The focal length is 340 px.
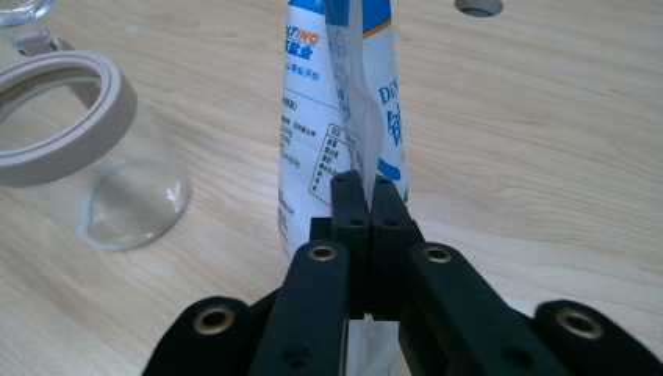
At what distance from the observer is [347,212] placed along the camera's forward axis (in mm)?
87

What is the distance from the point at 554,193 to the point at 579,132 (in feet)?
0.22

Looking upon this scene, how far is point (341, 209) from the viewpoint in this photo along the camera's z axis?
0.292 feet

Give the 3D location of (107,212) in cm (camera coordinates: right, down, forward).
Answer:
(-12.3, 1.3, 18.5)

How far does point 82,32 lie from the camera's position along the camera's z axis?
0.36 meters

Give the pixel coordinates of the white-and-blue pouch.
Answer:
(344, 118)

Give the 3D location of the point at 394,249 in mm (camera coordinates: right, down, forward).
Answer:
(15, 14, 79)

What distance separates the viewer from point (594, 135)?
25.4cm

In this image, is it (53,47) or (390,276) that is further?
(53,47)

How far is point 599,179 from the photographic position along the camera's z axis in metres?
0.23

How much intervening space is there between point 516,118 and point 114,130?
0.897 feet

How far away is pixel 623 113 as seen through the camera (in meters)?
0.27

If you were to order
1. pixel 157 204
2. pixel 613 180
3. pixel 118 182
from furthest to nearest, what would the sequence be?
pixel 613 180, pixel 157 204, pixel 118 182

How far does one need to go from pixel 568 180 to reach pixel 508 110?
0.239 ft

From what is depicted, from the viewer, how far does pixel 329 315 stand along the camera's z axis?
0.06 meters

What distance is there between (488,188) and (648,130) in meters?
0.14

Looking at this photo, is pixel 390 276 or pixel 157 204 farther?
pixel 157 204

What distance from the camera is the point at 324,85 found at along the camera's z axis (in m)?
0.12
